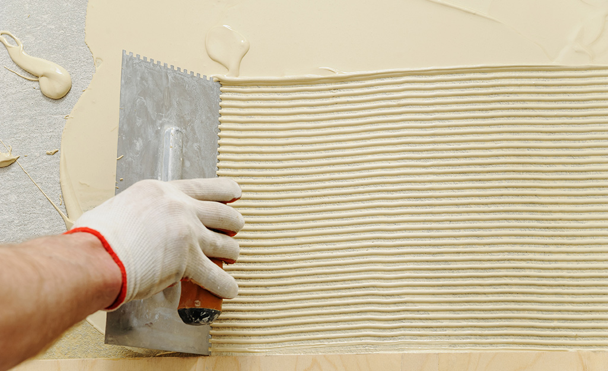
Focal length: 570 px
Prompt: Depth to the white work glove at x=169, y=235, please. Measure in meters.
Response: About 0.488 meters.

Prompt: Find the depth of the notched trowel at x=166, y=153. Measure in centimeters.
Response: About 58.5 centimeters.

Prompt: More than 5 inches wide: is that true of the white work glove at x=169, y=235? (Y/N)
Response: N.

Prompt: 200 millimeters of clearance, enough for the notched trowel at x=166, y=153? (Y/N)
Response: Y.

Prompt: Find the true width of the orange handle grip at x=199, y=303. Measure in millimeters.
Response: About 40 millimeters.

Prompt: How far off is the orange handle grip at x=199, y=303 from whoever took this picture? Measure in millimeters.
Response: About 522 millimeters.

